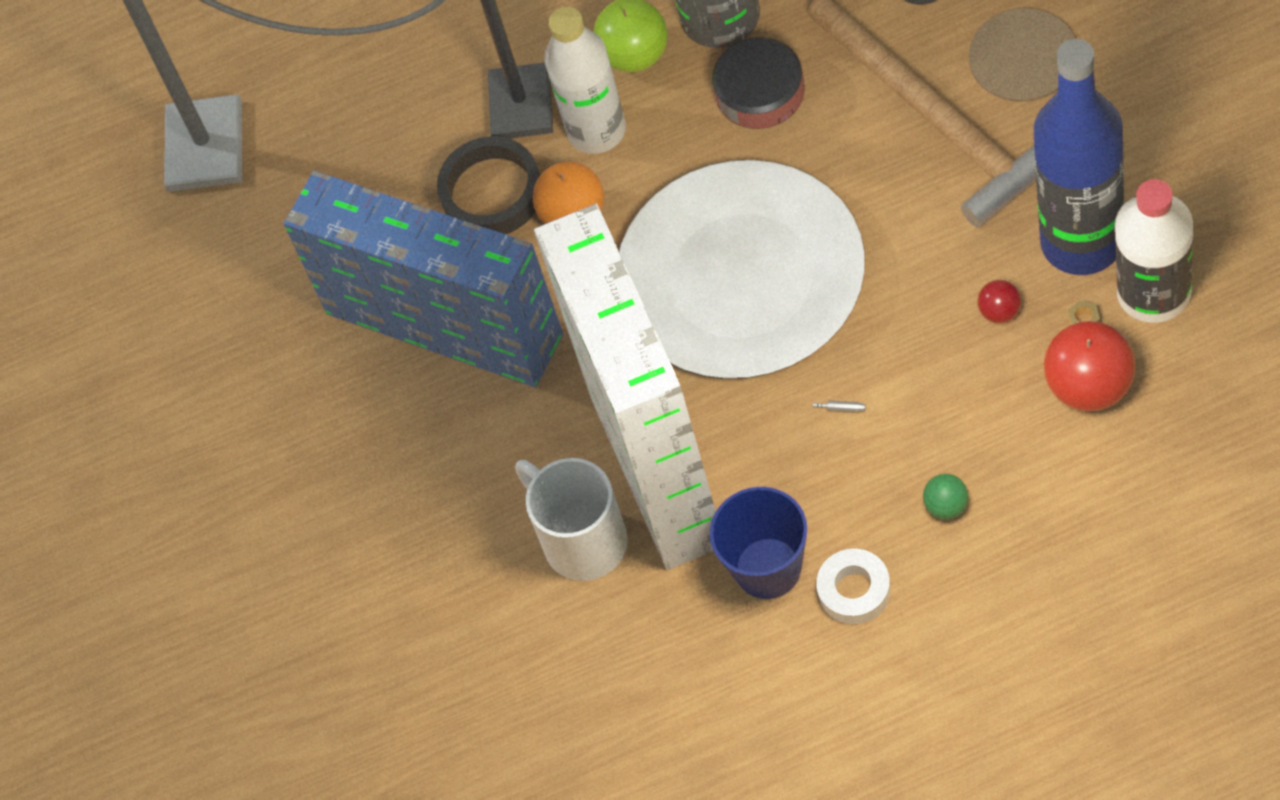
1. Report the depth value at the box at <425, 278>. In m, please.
2.73 m
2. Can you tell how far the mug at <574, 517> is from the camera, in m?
2.77 m
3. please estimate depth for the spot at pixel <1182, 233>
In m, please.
2.68 m
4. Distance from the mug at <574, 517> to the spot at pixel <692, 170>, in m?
0.37 m
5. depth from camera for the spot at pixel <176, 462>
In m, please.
2.86 m
